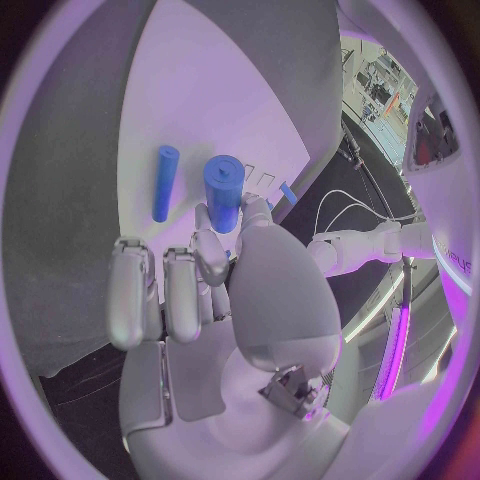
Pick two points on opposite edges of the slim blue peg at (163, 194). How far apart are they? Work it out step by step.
Physical span ≈ 5.0 cm
Edges: (161, 222), (169, 146)
Apparent span = √((169 − 161)² + (222 − 146)²) = 76 px
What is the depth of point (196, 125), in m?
0.083
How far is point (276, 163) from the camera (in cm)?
20.2
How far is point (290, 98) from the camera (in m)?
0.117
